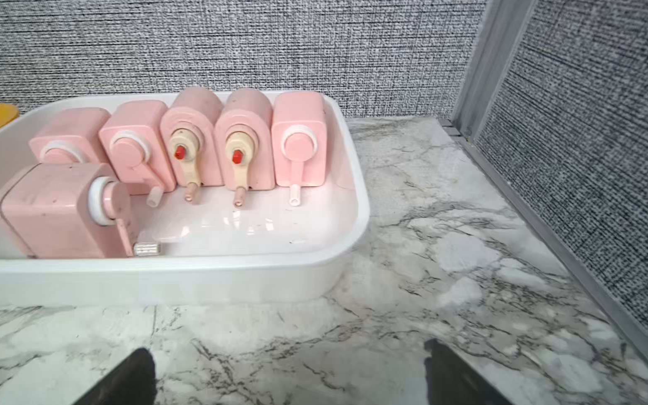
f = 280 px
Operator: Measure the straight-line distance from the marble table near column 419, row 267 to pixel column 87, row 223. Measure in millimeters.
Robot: 259 mm
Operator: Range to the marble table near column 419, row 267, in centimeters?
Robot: 24.9 cm
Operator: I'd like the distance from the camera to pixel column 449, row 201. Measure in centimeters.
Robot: 31.7 cm
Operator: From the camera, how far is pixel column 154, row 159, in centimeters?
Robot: 26.2 cm
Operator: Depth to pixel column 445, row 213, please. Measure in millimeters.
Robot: 301 mm
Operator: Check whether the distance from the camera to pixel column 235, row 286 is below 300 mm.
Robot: yes
